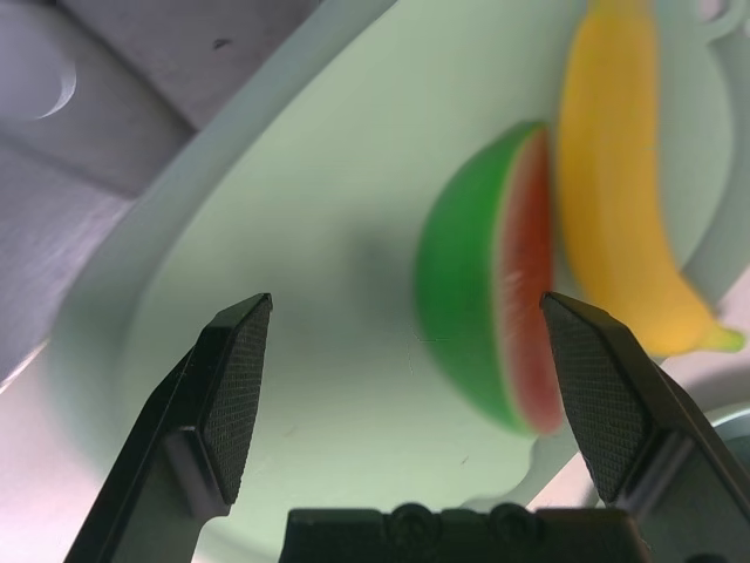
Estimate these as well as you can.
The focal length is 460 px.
(1) From the camera's view, does putting your hand on the right side of the watermelon wedge located at (483,276) and pushing move the watermelon wedge located at (483,276) toward the banana located at (618,251)?
Solution: No
(2) On which side should I place a label so it stays clear of the banana located at (618,251), left or right?
Solution: Left
